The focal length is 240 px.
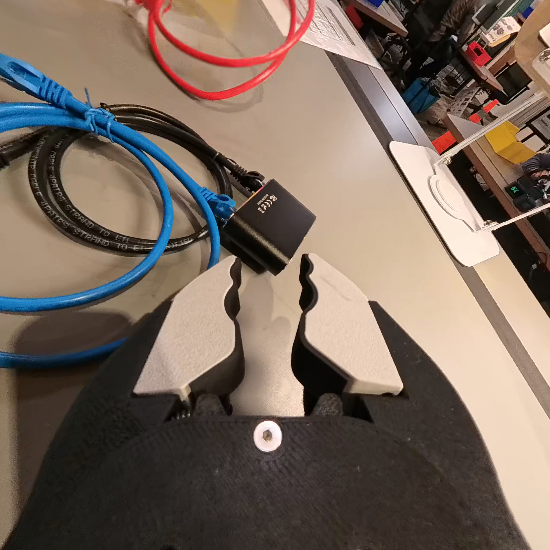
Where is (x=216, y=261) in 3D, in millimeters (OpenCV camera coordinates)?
(-38, -9, 152)

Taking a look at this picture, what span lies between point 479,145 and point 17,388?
194.5 cm

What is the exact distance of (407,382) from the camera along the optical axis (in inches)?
2.55

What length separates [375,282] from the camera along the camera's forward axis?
0.24m

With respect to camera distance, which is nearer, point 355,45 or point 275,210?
point 275,210

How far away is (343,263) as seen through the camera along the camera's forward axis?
22.6cm

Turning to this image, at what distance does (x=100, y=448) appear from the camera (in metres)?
0.05

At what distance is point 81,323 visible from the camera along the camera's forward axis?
0.12m

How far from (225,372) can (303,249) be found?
6.12 inches

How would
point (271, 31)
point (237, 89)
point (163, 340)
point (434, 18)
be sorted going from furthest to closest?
point (434, 18) → point (271, 31) → point (237, 89) → point (163, 340)

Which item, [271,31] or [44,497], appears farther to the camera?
[271,31]

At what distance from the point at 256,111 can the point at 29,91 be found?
0.19 m

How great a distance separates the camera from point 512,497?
0.20 m

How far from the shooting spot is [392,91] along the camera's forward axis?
1.606ft

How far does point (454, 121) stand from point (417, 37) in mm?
2641

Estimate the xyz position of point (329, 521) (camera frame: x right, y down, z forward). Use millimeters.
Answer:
(9, 41, 40)

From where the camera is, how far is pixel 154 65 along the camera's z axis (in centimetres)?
21.7

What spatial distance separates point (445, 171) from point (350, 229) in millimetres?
316

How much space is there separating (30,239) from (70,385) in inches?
3.20

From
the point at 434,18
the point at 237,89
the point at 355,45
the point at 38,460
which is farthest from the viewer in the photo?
the point at 434,18

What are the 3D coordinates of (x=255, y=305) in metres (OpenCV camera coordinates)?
(-0.014, 0.022, 0.170)

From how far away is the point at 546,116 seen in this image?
1.79 metres

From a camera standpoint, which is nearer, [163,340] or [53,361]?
[163,340]
